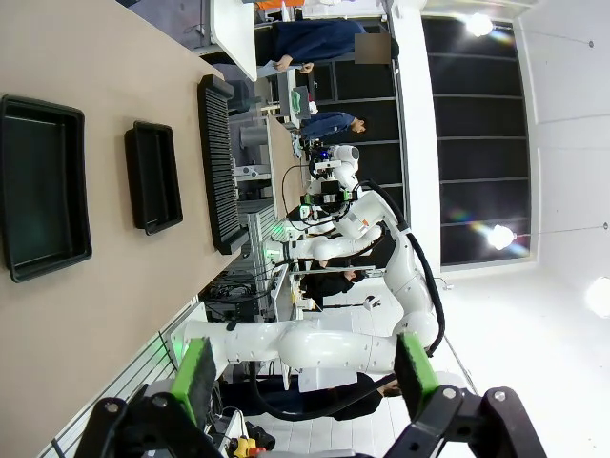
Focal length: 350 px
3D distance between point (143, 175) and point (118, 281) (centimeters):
19.9
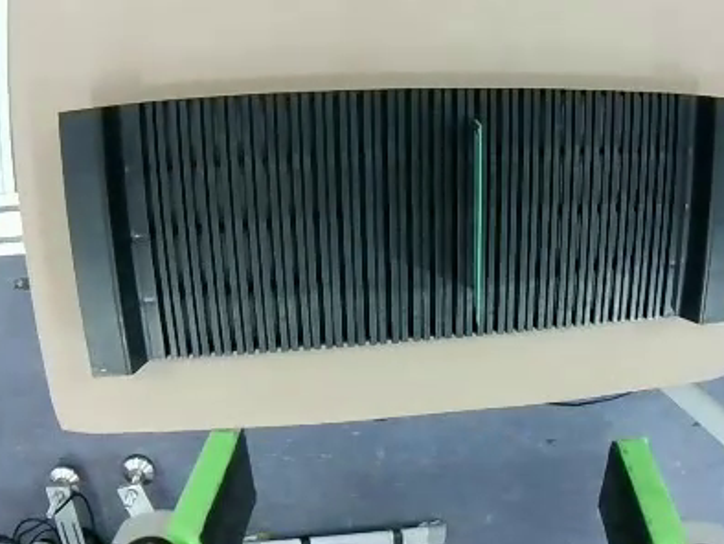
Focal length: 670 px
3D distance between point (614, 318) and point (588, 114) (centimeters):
16.0
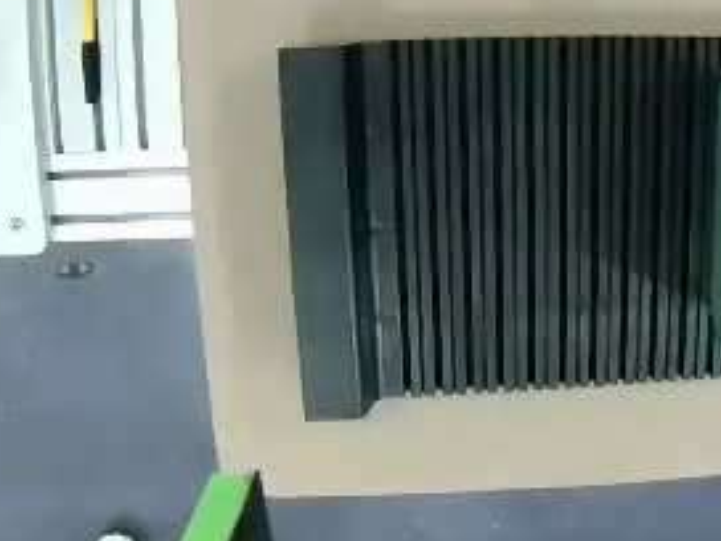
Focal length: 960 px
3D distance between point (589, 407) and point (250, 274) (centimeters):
19.5
